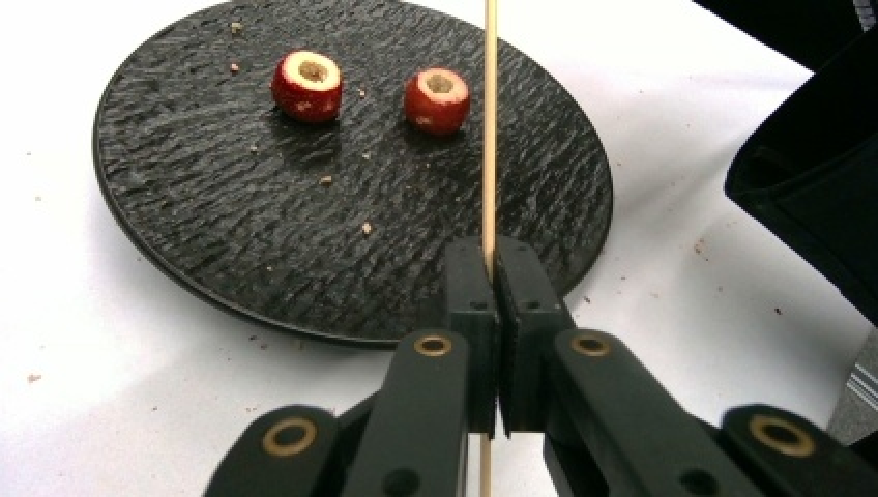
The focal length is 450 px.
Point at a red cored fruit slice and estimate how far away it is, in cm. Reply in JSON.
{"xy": [305, 81], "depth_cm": 18.5}
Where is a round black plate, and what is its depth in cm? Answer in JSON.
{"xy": [212, 168], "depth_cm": 16.6}
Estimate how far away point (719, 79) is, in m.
0.34
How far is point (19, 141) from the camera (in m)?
0.17
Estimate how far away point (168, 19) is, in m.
0.23
